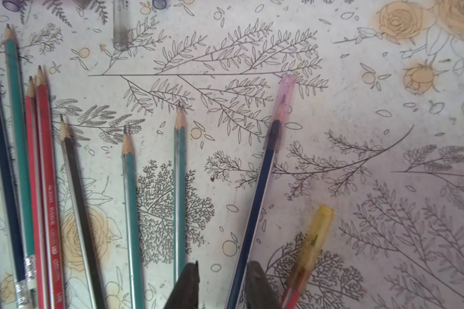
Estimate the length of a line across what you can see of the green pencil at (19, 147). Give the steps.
Real size ≈ 18.3 cm
Edges: (9, 27), (33, 289)
Size in pixels = √((33 - 9)² + (289 - 27)²) = 263 px
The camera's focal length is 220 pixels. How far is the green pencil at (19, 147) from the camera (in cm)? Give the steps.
Depth = focal length × real size / size in pixels = 220 × 18.3 / 263 = 15.3 cm
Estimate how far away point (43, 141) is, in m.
0.152
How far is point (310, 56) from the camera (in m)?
0.149
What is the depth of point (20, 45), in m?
0.175
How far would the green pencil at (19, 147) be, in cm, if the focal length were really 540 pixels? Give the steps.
Depth = focal length × real size / size in pixels = 540 × 18.3 / 263 = 37.6 cm
